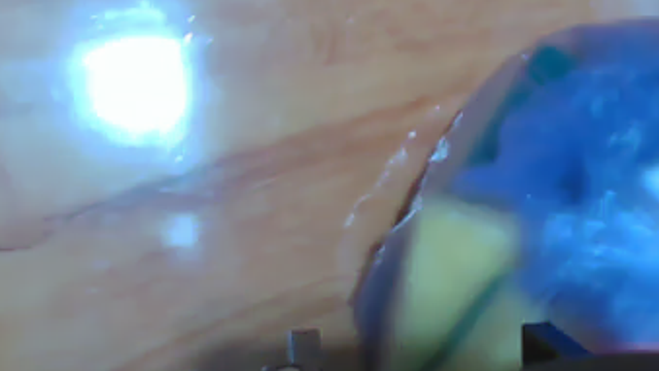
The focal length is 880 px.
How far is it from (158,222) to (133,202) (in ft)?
0.045

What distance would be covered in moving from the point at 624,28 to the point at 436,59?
85mm

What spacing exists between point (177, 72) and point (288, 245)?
0.089m

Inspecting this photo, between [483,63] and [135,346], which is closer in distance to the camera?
[135,346]

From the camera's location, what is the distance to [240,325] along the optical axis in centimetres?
37.8

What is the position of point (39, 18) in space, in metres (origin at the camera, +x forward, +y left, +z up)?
(0.364, 0.123, 0.071)

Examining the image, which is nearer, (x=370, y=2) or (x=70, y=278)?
(x=70, y=278)

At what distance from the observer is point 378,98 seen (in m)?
0.391

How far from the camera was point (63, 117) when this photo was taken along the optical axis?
365 millimetres

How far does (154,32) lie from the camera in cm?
37.3

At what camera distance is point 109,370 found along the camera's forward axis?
0.367 metres

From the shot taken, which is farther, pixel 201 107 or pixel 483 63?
pixel 483 63

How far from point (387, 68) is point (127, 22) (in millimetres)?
116

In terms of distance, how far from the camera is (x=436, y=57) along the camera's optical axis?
0.397 meters

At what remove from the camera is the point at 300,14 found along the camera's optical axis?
385mm

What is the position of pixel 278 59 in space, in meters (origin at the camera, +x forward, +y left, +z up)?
(0.383, 0.022, 0.056)

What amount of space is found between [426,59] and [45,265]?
7.42 inches

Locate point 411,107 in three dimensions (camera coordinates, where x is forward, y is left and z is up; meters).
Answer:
(0.394, -0.036, 0.035)

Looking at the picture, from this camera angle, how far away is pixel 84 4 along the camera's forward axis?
36.8cm

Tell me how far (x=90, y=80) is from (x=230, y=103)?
0.061m

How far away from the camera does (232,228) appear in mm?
378
